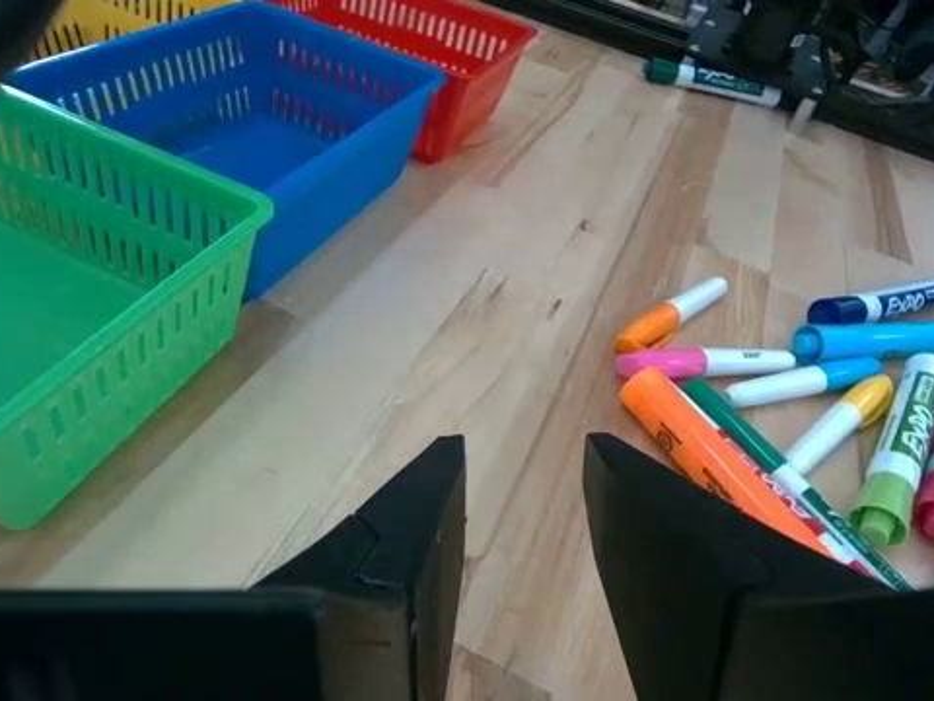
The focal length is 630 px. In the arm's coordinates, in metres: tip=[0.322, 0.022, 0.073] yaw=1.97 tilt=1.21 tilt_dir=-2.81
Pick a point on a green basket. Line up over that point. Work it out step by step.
Green basket: at (51, 250)
Spot straight below the gripper: (458, 669)
Error right in the picture ~ -0.158 m
Error up in the picture ~ 0.131 m
Picture right, in the arm's axes = (cos(yaw), sin(yaw)) = (cos(1.97), sin(1.97)) = (-0.389, 0.921)
Picture up, in the arm's axes = (-sin(yaw), cos(yaw)) = (-0.921, -0.389)
Move = error right * picture right + error up * picture up = -0.158 * (-0.389, 0.921) + 0.131 * (-0.921, -0.389) = (-0.059, -0.196) m
Target = tip + move = (0.322, 0.022) + (-0.059, -0.196) = (0.263, -0.174) m
Length of the move = sqrt((-0.059)**2 + (-0.196)**2) = 0.205 m
Lined up to begin with (within 0.02 m)? 0.205 >= 0.02, so no
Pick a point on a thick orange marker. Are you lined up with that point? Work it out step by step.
Thick orange marker: at (705, 456)
Spot straight below the gripper: (458, 669)
Error right in the picture ~ 0.083 m
Error up in the picture ~ 0.070 m
Picture right, in the arm's axes = (cos(yaw), sin(yaw)) = (cos(1.97), sin(1.97)) = (-0.389, 0.921)
Picture up, in the arm's axes = (-sin(yaw), cos(yaw)) = (-0.921, -0.389)
Move = error right * picture right + error up * picture up = 0.083 * (-0.389, 0.921) + 0.070 * (-0.921, -0.389) = (-0.097, 0.049) m
Target = tip + move = (0.322, 0.022) + (-0.097, 0.049) = (0.225, 0.071) m
Length of the move = sqrt((-0.097)**2 + 0.049**2) = 0.109 m
Lined up (within 0.02 m)? 0.109 >= 0.02, so no
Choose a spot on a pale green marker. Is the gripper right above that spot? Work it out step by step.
Pale green marker: at (894, 470)
Spot straight below the gripper: (458, 669)
Error right in the picture ~ 0.157 m
Error up in the picture ~ 0.075 m
Picture right, in the arm's axes = (cos(yaw), sin(yaw)) = (cos(1.97), sin(1.97)) = (-0.389, 0.921)
Picture up, in the arm's axes = (-sin(yaw), cos(yaw)) = (-0.921, -0.389)
Move = error right * picture right + error up * picture up = 0.157 * (-0.389, 0.921) + 0.075 * (-0.921, -0.389) = (-0.130, 0.115) m
Target = tip + move = (0.322, 0.022) + (-0.130, 0.115) = (0.192, 0.137) m
Length of the move = sqrt((-0.130)**2 + 0.115**2) = 0.174 m
Lined up (within 0.02 m)? 0.174 >= 0.02, so no
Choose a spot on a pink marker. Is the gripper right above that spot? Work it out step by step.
Pink marker: at (683, 363)
Spot straight below the gripper: (458, 669)
Error right in the picture ~ 0.088 m
Error up in the picture ~ 0.121 m
Picture right, in the arm's axes = (cos(yaw), sin(yaw)) = (cos(1.97), sin(1.97)) = (-0.389, 0.921)
Picture up, in the arm's axes = (-sin(yaw), cos(yaw)) = (-0.921, -0.389)
Move = error right * picture right + error up * picture up = 0.088 * (-0.389, 0.921) + 0.121 * (-0.921, -0.389) = (-0.146, 0.034) m
Target = tip + move = (0.322, 0.022) + (-0.146, 0.034) = (0.176, 0.056) m
Length of the move = sqrt((-0.146)**2 + 0.034**2) = 0.150 m
Lined up (within 0.02 m)? 0.150 >= 0.02, so no
